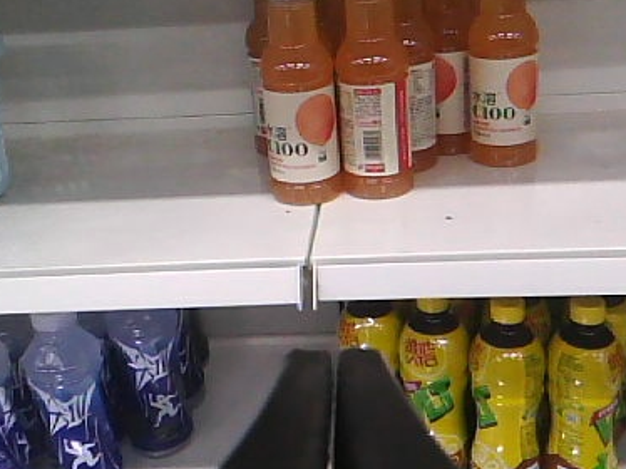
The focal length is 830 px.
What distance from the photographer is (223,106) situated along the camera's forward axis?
0.943 metres

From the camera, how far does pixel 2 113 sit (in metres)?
0.970

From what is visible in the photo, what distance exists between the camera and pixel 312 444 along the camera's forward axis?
8.9cm

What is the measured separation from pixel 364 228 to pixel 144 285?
0.594ft

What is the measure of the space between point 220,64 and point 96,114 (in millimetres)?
159

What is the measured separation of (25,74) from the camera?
95.1 centimetres

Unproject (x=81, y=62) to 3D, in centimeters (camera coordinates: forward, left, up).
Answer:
(94.0, 26.2, 19.5)

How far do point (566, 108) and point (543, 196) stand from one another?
0.237m

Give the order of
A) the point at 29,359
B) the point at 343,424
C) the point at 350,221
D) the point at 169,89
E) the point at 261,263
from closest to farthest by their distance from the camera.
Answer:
the point at 343,424 → the point at 261,263 → the point at 350,221 → the point at 29,359 → the point at 169,89

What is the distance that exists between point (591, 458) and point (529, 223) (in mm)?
242

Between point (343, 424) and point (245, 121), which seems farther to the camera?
point (245, 121)

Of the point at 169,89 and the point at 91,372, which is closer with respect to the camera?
the point at 91,372

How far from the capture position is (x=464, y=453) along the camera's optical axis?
0.811 metres

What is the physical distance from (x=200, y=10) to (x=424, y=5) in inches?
10.65

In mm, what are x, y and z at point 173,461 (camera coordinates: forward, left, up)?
(894, 148, -240)

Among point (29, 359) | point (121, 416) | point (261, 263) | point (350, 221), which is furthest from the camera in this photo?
point (121, 416)

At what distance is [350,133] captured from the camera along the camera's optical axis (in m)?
0.714

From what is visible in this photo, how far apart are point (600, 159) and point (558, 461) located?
28.2cm

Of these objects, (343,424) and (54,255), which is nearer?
(343,424)

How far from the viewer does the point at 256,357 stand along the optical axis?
1.048 m

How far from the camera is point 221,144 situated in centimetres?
89.5

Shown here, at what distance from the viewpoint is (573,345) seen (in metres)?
0.723

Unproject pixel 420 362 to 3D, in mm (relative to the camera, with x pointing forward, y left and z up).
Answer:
(771, -100, -119)
